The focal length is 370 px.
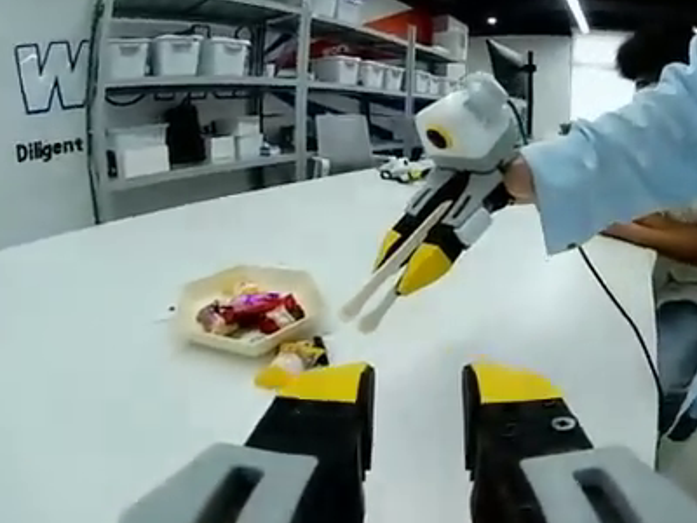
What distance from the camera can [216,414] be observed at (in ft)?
1.07

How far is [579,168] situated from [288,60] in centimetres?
321.1

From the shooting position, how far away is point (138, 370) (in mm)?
372

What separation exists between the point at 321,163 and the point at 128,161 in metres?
1.30

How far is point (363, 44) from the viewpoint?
3363mm

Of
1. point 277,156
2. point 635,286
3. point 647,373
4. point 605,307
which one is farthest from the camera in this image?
point 277,156

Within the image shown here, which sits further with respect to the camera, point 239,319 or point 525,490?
point 239,319

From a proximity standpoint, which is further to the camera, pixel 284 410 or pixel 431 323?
pixel 431 323

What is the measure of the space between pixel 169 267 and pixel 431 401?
526 millimetres

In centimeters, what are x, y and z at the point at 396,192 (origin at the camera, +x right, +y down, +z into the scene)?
(16.1, -23.2, 122.3)

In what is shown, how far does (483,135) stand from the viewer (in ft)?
0.91

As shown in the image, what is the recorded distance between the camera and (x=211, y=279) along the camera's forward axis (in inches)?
21.09

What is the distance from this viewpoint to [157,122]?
2336 millimetres

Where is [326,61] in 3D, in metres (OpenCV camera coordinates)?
(-0.248, -1.713, 2.882)

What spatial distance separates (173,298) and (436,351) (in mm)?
397

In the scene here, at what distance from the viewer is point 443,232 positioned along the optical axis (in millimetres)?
296

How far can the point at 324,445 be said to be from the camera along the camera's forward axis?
0.07 meters
